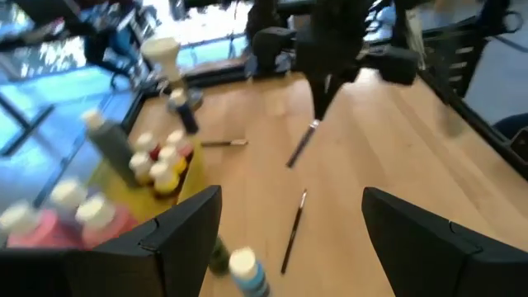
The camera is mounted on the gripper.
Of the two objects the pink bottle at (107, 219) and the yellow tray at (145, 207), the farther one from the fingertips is the yellow tray.
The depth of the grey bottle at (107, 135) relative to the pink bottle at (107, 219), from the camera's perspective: farther.
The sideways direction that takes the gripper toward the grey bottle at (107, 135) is left.
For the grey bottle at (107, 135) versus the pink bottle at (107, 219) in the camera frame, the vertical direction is up.
